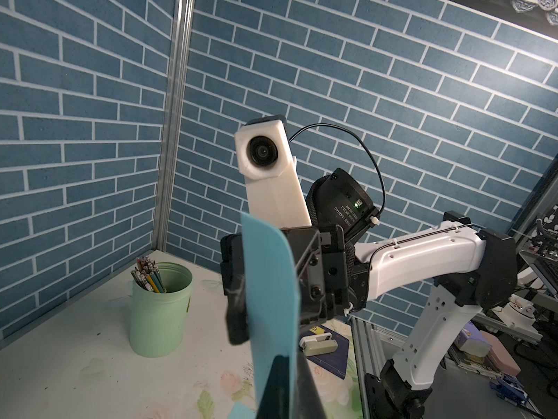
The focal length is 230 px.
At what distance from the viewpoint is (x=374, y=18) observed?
1.821 feet

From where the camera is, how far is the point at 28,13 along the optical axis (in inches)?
14.92

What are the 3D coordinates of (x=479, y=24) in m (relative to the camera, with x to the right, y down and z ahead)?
(0.441, -0.378, 0.518)

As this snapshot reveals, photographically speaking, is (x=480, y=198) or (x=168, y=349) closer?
(x=168, y=349)

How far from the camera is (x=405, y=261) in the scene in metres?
0.291

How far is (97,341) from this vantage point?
0.481 metres

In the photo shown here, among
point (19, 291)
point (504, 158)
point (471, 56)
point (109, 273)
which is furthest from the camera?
point (109, 273)

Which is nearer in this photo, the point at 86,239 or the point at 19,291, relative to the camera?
the point at 19,291

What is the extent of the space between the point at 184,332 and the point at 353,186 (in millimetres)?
498

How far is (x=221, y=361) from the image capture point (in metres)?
0.514

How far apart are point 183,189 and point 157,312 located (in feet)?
1.373

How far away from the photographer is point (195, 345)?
53.2 cm

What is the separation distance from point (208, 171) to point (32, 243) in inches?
16.17

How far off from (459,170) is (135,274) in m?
0.783

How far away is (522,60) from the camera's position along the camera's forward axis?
0.517 m

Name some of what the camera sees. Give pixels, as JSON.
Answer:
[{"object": "paper", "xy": [270, 290]}]

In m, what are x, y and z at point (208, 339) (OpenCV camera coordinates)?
(-0.167, 0.293, 0.553)

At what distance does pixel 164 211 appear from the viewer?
0.791 m
